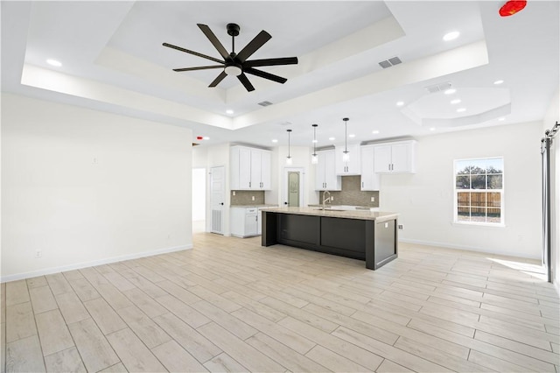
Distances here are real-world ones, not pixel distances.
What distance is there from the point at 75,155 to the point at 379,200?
6.95 meters

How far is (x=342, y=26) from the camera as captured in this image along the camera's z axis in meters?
3.03

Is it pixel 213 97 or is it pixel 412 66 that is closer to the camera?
pixel 412 66

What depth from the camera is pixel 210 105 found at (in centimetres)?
512

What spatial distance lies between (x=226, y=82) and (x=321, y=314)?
13.3 ft

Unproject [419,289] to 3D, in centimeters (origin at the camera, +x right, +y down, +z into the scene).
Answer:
(188, 138, 350)

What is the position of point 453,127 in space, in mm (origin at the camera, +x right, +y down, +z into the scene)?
(3896, -1325, 5836)

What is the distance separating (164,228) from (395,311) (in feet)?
15.1

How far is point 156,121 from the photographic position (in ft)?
17.4

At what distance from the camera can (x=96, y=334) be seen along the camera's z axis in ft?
7.91

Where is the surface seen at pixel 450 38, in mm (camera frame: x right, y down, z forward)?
(1891, -1648, 2891)

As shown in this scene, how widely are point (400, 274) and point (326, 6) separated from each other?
3823 millimetres

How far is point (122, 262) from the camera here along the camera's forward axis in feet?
15.8

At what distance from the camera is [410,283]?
372 centimetres

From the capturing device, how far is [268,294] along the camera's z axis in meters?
3.30

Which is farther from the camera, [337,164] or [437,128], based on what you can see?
[337,164]

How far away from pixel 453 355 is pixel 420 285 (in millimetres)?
1670

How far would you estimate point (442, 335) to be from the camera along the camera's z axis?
2377mm

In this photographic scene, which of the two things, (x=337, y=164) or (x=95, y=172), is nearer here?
(x=95, y=172)

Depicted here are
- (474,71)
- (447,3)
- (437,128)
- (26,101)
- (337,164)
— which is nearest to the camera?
(447,3)

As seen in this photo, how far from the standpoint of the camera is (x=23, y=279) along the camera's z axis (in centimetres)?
385

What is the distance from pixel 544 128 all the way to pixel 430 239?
312cm

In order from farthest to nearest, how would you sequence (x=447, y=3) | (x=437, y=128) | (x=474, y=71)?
(x=437, y=128), (x=474, y=71), (x=447, y=3)
